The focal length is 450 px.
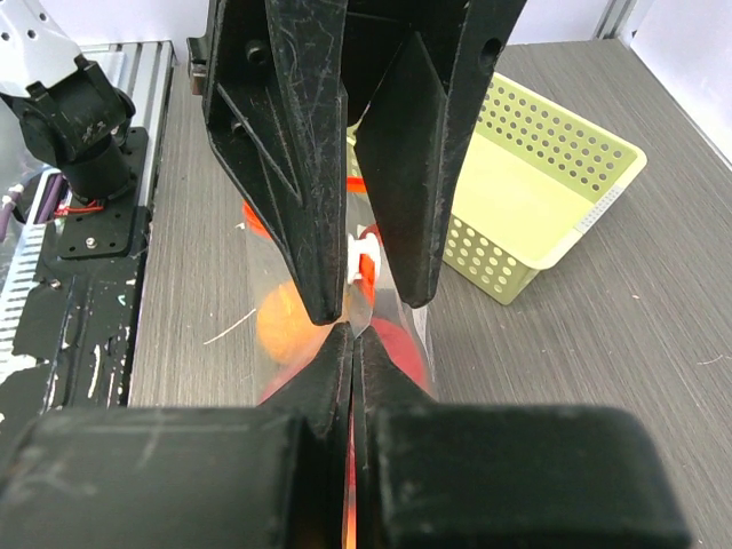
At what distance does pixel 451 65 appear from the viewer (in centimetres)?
12.2

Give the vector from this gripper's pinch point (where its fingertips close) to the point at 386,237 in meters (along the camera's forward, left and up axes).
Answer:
(0.008, -0.011, 0.033)

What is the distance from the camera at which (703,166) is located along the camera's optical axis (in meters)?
0.560

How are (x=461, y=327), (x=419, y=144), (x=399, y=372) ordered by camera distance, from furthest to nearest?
(x=461, y=327)
(x=419, y=144)
(x=399, y=372)

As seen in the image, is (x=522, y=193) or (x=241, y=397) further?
(x=522, y=193)

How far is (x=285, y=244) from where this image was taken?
14.7 centimetres

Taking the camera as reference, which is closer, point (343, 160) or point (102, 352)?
point (343, 160)

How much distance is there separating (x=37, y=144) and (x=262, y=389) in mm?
307

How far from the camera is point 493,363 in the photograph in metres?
0.408

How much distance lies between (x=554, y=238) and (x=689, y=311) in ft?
0.480

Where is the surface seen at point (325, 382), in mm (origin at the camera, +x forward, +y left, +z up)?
(94, 7, -22)

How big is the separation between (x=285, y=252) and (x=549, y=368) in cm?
33.8

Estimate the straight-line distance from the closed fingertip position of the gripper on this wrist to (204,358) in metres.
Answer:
0.296

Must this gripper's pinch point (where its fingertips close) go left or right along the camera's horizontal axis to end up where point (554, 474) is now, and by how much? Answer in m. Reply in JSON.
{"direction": "right", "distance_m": 0.016}

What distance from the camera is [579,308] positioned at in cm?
44.2

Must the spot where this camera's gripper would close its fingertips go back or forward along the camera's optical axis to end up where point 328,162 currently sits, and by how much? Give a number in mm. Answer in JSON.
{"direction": "back", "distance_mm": 31}

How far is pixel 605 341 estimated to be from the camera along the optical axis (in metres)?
0.423

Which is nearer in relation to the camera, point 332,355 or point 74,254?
point 332,355

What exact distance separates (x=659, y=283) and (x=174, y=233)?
51.4cm

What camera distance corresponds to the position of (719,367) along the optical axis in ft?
1.347

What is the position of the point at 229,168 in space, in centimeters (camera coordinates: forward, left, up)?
(15.1, 4.4, 3.7)

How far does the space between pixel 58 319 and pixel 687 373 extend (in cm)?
58.7

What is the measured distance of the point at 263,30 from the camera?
12.1 centimetres

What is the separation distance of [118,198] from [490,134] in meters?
0.447

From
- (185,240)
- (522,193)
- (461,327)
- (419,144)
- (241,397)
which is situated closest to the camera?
(419,144)

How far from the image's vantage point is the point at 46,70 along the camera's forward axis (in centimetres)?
36.7

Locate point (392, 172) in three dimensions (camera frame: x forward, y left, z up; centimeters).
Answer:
(15.1, -1.1, 3.6)
